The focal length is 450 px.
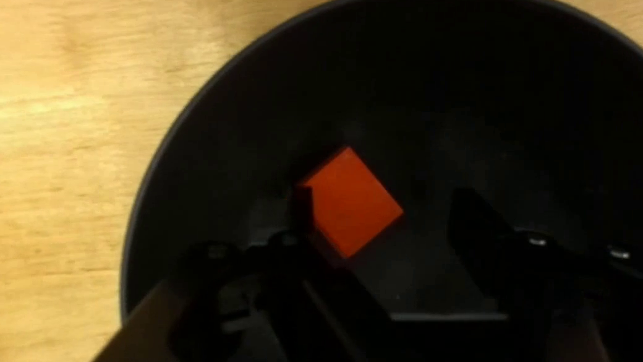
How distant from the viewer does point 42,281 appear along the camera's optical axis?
18.7 centimetres

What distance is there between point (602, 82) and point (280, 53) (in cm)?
9.1

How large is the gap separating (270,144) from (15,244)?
0.384 feet

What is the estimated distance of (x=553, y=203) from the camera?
0.17 meters

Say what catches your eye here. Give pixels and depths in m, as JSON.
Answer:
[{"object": "black bowl", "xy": [436, 64], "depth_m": 0.149}, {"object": "red block", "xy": [351, 203], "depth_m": 0.167}]

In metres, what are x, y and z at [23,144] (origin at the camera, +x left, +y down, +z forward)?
(0.120, -0.015, 0.180)

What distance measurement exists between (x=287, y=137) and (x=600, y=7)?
0.437ft

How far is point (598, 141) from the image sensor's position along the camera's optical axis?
148 mm

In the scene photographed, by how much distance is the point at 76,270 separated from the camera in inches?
7.35

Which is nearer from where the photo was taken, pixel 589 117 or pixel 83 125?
pixel 589 117

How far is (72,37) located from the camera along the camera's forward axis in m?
0.18

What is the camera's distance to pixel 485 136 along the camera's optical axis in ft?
0.57

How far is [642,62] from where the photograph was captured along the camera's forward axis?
117 millimetres

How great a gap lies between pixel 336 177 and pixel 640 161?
0.310 ft

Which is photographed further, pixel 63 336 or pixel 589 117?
pixel 63 336

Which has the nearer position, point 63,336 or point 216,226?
point 216,226

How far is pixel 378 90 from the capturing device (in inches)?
6.44

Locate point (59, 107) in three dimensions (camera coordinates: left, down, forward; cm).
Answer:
(10.5, -2.9, 17.9)
